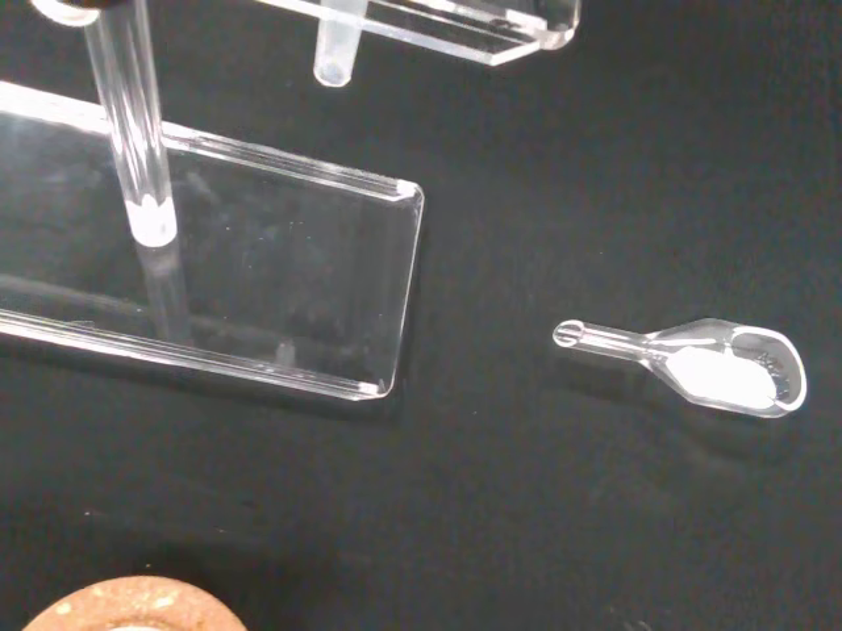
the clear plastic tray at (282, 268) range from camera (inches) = 12.4
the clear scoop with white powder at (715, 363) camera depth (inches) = 13.1
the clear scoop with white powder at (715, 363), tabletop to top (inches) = 0.9
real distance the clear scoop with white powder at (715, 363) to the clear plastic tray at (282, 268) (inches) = 7.1
